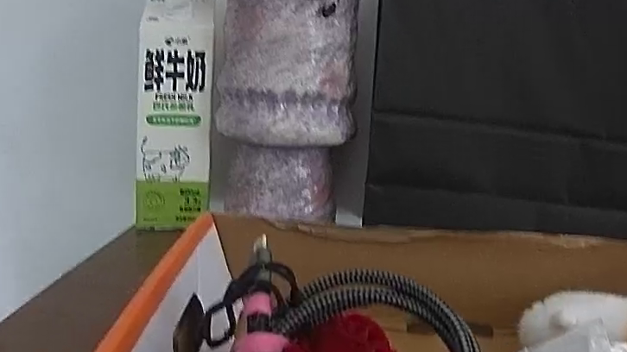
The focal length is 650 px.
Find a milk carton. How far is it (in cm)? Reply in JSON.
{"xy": [179, 18], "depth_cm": 57.3}
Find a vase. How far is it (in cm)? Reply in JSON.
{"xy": [284, 84], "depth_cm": 54.3}
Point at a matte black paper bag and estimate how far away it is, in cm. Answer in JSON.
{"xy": [515, 30], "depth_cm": 52.5}
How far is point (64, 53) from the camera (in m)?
0.687
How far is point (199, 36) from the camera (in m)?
0.576
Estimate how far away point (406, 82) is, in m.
0.545
